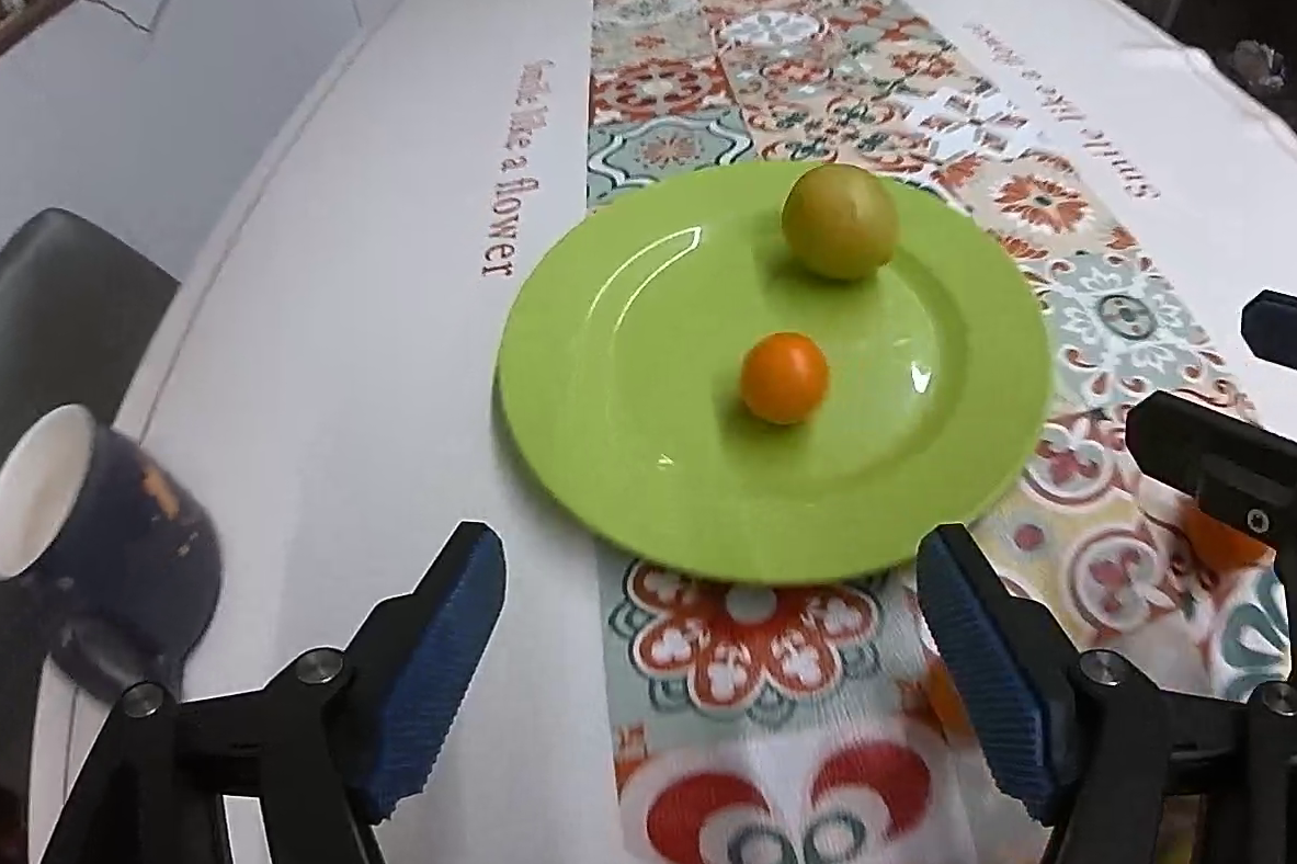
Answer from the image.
Quick check: is the orange at pixel (782, 386) less than 5cm wide? True or false? True.
In the wrist camera's frame, what's the left/right, up/down and forward/back translation from the green plate at pixel (636, 321) to the orange at pixel (782, 386)? A rough figure will do. 6cm to the right; 2cm down; 5cm back.
